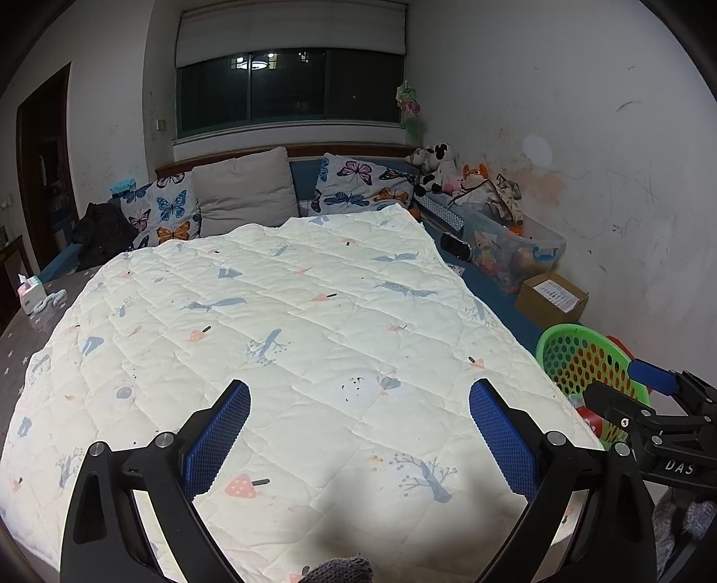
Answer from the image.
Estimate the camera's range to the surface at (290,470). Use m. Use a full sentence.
The estimated depth of the surface at (290,470) from the camera is 0.19m.
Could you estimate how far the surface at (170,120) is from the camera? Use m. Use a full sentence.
From the lens, the surface at (170,120) is about 1.54m away.
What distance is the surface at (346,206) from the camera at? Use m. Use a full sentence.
In this image, the depth of the surface at (346,206) is roughly 1.52m.
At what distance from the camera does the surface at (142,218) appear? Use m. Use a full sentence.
Relative to the camera, the surface at (142,218) sits at a depth of 1.25m.
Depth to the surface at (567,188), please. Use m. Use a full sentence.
The surface at (567,188) lies at roughly 0.82m from the camera.
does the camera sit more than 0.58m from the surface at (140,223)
yes
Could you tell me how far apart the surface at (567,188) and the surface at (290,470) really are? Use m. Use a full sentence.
The real-world distance between the surface at (567,188) and the surface at (290,470) is approximately 1.28m.
